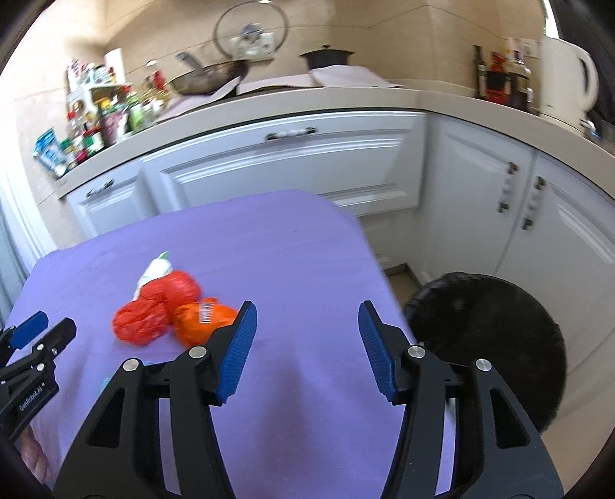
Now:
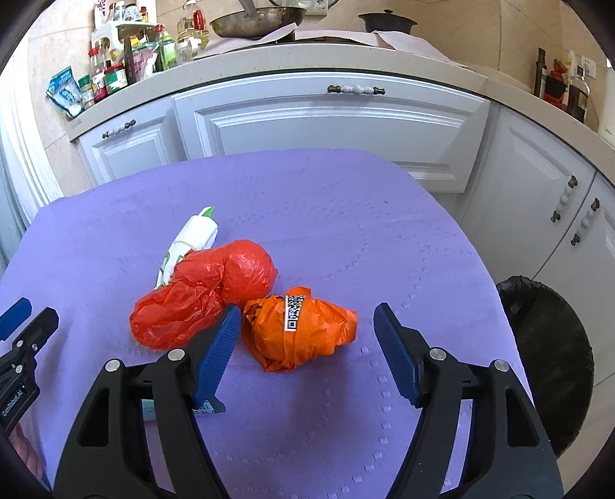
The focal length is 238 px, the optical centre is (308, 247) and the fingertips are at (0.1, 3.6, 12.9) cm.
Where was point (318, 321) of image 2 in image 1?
[220, 316]
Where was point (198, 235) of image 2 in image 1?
[157, 271]
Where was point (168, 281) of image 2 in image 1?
[136, 298]
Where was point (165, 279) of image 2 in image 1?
[136, 300]
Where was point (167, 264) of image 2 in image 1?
[136, 291]
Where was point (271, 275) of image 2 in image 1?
[193, 291]
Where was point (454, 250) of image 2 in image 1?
[355, 258]
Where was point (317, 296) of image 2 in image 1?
[221, 303]
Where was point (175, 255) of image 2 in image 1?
[142, 285]
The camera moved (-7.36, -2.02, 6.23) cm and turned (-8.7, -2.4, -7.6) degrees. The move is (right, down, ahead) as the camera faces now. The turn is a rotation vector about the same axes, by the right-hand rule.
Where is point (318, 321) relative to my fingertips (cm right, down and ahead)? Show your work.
Match in image 1: (220, 316)
Lens distortion: too large to triangulate
Depth by eye ≈ 11.1 cm
Right of the camera ≈ 0.5 cm
Down from the camera ≈ 3.6 cm
Offset = (right, down, depth) - fingertips = (0.5, 3.6, 11.1) - (0.1, 3.6, 12.9) = (0.4, 0.0, -1.8) cm
Would closing now pinch that exact spot? yes
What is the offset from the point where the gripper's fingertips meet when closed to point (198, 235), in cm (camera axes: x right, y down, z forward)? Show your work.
Match in image 1: (157, 271)
Lens distortion: too large to triangulate
Depth by eye ≈ 16.6 cm
Right of the camera ≈ -8.3 cm
Down from the camera ≈ -1.0 cm
Offset = (right, down, depth) - fingertips = (-8.3, -1.0, 16.6) - (0.1, 3.6, 12.9) = (-8.4, -4.6, 3.7) cm
Would closing now pinch that exact spot? no
